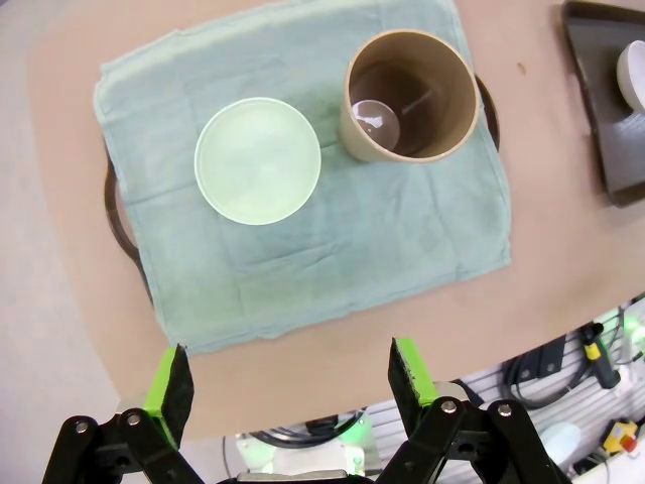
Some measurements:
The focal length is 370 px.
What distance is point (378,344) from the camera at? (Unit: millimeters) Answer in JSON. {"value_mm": 410}
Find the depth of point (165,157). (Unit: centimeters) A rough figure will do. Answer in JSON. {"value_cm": 36}
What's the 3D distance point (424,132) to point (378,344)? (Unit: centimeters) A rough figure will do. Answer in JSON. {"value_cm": 24}
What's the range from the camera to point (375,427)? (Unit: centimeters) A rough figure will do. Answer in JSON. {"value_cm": 59}
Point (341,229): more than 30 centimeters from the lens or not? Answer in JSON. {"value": true}
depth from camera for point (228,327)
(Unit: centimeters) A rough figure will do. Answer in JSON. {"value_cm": 38}
